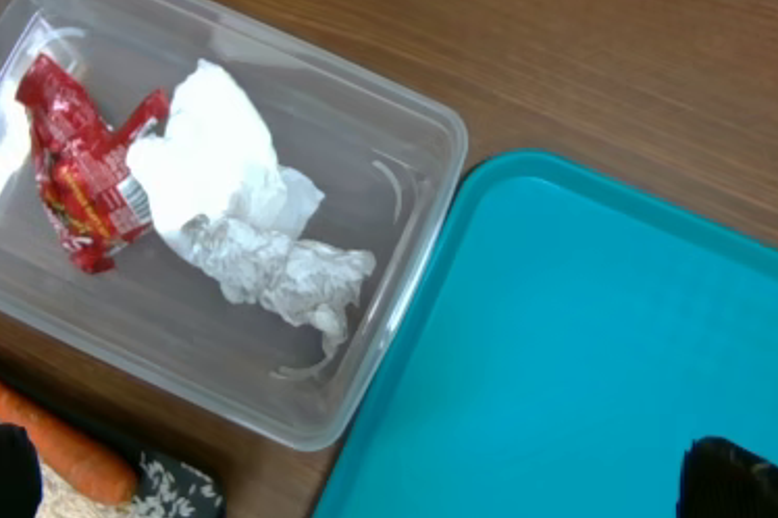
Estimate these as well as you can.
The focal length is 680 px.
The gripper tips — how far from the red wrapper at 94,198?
Approximately 14.0 in.
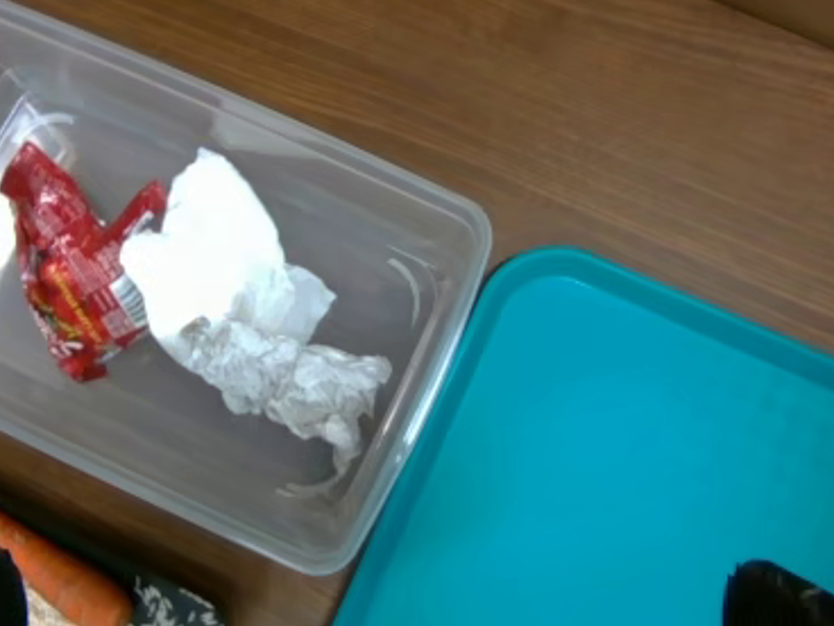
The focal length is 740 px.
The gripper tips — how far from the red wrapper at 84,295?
Approximately 14.0 in.
